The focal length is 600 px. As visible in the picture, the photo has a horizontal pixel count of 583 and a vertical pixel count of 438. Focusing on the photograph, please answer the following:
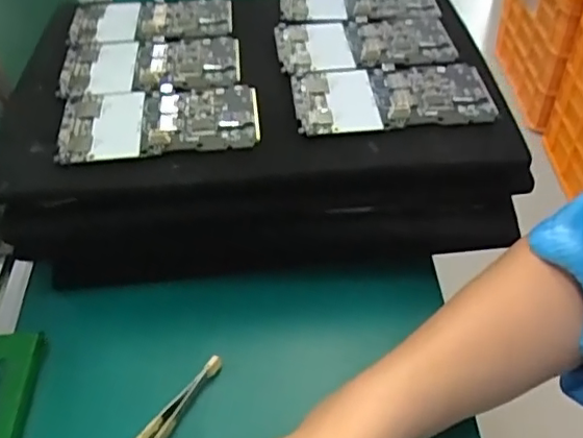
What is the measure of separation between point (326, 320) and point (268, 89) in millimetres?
175

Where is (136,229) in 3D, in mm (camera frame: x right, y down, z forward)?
(-100, 7, 387)

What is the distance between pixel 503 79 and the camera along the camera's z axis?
2108 millimetres

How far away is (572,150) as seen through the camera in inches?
60.67

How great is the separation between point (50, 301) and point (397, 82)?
28.7 cm

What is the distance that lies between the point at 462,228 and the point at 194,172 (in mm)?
181

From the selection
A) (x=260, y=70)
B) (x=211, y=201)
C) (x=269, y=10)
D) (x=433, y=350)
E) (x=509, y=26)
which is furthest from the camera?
(x=509, y=26)

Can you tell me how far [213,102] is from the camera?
1.323ft

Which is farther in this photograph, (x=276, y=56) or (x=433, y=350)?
(x=276, y=56)

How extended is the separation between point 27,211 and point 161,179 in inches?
3.34

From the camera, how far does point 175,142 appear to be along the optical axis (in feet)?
1.24

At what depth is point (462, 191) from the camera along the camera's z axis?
0.38 metres

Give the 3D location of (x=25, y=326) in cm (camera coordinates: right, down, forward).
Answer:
(-18.7, 7.6, 42.1)

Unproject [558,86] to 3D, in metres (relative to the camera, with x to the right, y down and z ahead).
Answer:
(0.699, -0.348, 1.574)

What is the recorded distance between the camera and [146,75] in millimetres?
418

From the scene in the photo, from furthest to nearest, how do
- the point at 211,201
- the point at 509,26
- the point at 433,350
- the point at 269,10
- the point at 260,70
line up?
the point at 509,26 → the point at 269,10 → the point at 260,70 → the point at 211,201 → the point at 433,350

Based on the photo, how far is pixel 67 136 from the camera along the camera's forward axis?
0.38 metres

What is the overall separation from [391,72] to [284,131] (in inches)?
3.71

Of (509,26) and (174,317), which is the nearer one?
(174,317)

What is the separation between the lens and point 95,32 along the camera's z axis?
460mm

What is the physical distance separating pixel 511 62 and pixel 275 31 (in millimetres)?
1824

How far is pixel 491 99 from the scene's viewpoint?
399 millimetres

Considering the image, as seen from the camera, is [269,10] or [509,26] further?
[509,26]
